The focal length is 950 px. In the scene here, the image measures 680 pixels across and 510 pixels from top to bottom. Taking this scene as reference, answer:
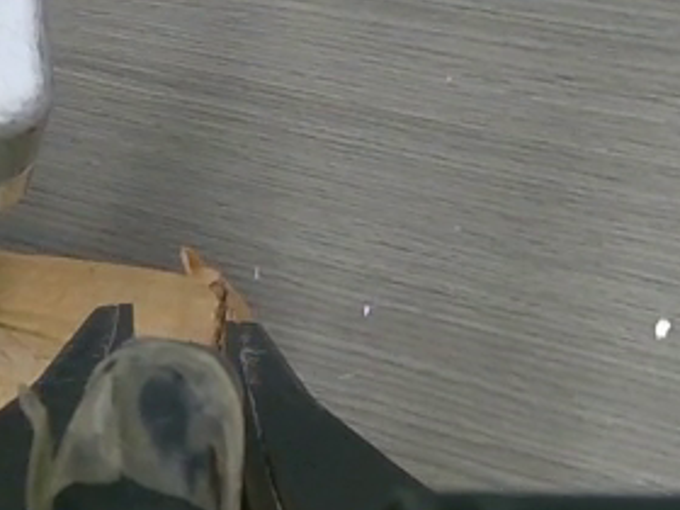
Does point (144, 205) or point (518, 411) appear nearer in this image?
point (518, 411)

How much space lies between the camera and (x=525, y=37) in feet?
1.006

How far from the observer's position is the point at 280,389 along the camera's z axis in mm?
112

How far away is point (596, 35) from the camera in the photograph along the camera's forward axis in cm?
30.6

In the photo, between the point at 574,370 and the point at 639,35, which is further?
the point at 639,35

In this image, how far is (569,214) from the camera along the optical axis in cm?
28.8

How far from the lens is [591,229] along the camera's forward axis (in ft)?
0.941

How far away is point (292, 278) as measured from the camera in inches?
11.32

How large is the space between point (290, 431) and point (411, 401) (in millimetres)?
179

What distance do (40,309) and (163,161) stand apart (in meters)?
0.114

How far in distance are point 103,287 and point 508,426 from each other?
0.128m

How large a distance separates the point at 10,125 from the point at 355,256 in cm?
19.9

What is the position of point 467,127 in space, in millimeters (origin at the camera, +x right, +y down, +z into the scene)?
(38, -39, 299)

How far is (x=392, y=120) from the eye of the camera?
30.1cm

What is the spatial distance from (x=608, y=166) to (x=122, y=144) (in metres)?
0.149

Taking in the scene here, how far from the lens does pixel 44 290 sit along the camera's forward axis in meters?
0.197

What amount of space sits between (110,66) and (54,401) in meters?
0.230

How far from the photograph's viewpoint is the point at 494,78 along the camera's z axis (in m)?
0.303

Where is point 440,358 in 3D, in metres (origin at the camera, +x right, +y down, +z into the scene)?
(0.028, 0.029, 0.278)

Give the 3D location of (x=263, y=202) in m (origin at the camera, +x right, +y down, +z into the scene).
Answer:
(-0.024, -0.016, 0.295)

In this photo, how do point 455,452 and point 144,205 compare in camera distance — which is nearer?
point 455,452
